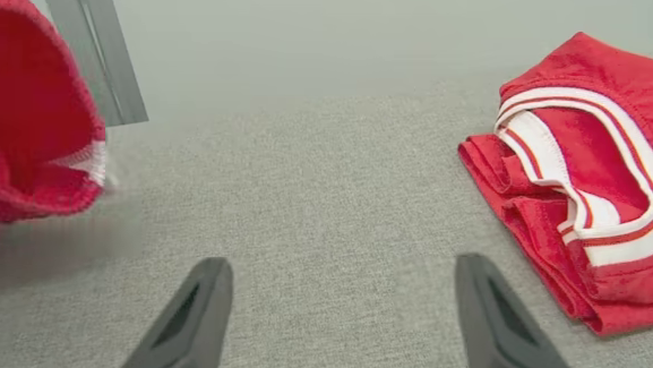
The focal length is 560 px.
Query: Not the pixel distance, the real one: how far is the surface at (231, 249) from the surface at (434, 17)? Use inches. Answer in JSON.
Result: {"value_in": 22.3}
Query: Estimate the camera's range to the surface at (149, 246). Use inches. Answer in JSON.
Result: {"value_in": 12.0}
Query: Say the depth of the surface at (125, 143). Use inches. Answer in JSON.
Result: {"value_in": 17.0}
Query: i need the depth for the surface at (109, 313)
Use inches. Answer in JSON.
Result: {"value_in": 10.4}
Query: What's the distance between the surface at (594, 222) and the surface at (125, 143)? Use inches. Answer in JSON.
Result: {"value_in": 13.1}
